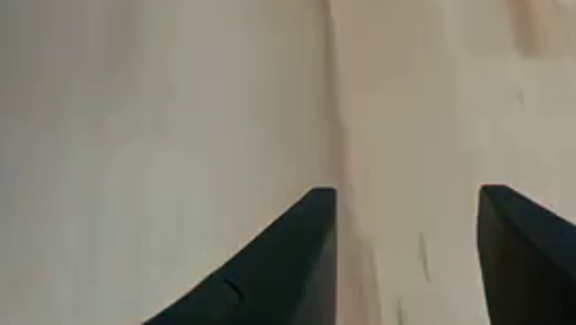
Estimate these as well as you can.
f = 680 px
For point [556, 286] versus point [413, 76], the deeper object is point [413, 76].
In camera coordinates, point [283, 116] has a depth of 9 inches.
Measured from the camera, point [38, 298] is 8 inches away.
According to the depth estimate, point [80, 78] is 9 inches from the camera.
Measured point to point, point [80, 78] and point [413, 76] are 4 inches apart.
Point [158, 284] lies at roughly 8 inches from the camera.
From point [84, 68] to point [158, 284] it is 3 inches.
